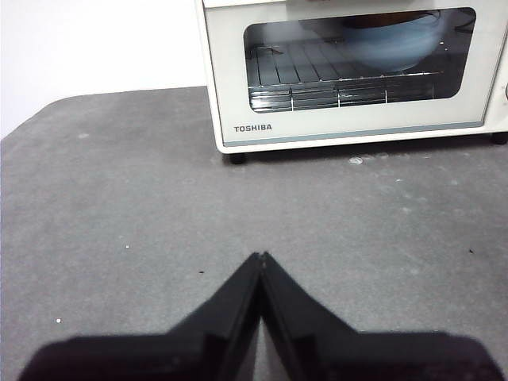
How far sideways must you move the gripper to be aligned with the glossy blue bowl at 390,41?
Right 0.129 meters.
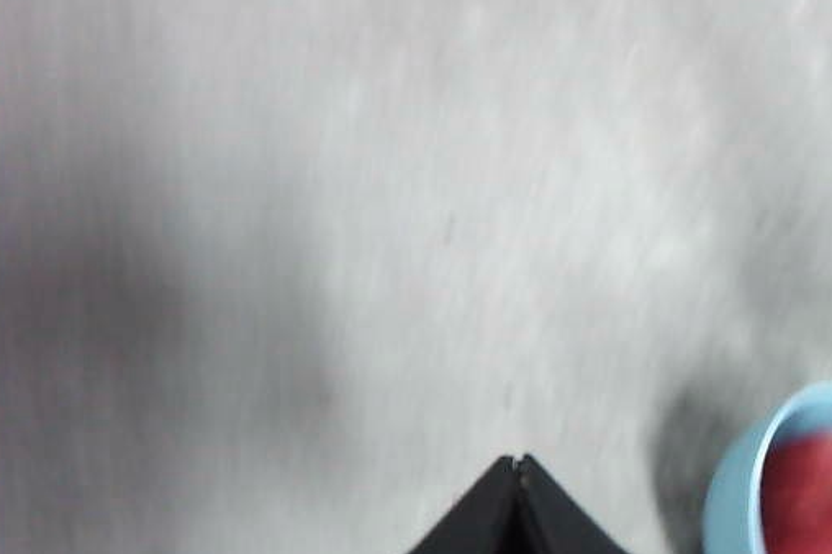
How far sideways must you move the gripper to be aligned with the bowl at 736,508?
Right 0.083 meters.
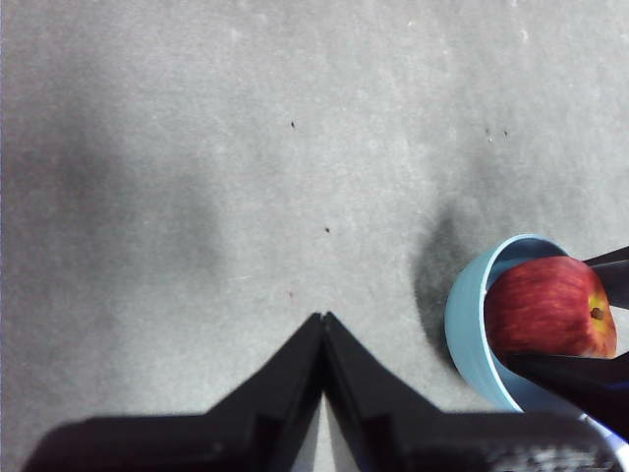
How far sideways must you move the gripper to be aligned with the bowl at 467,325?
Right 0.086 meters.
